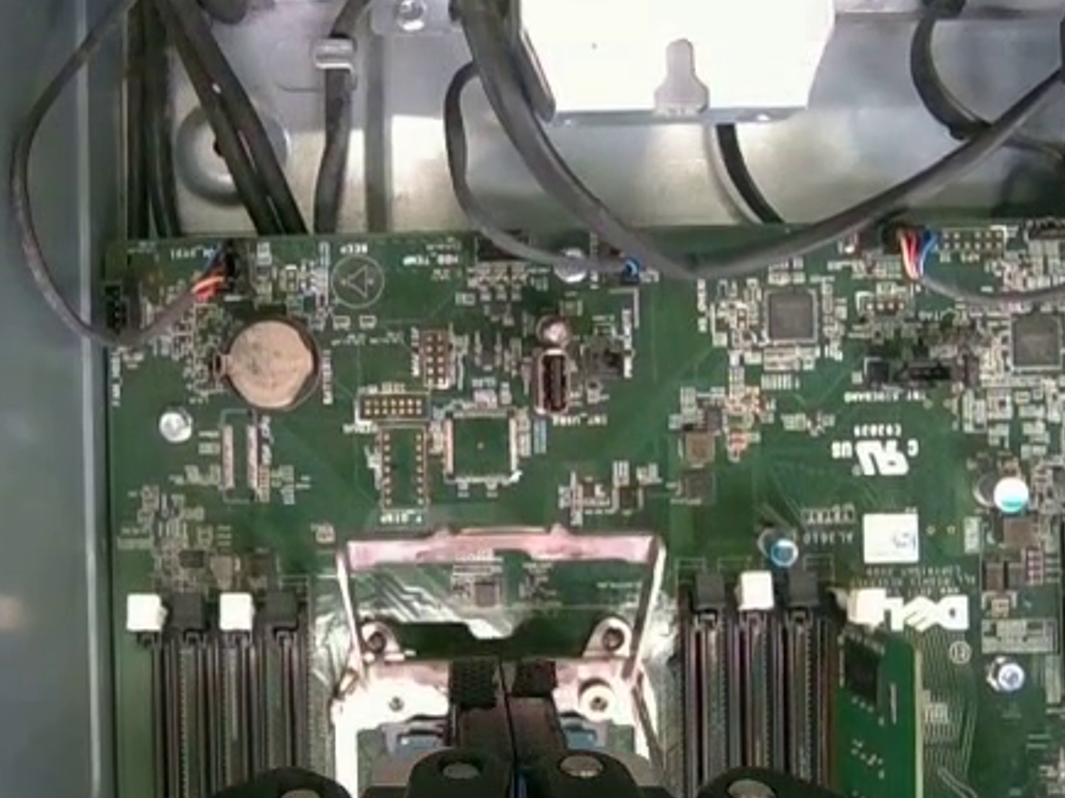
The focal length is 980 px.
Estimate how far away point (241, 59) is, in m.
0.250
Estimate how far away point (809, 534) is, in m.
0.228
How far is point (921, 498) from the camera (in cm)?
22.8
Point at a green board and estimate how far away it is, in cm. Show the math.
Pixel: (821, 402)
Endpoints: (110, 536), (1060, 553)
Span in pixels = √((1060 − 110)² + (553 − 536)²) = 950 px
Physical span ≈ 22.5 cm
Distance = focal length × physical span / span in pixels = 980 × 22.5 / 950 = 23.2 cm
